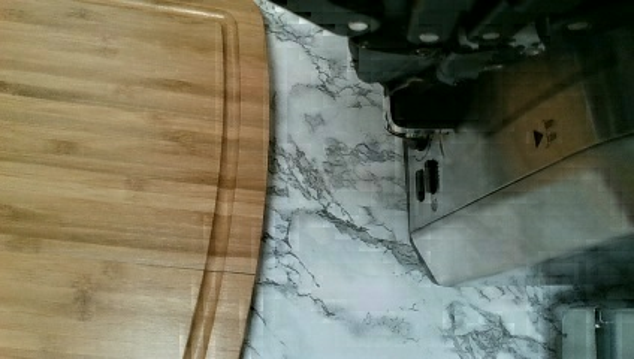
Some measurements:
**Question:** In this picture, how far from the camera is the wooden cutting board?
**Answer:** about 249 millimetres

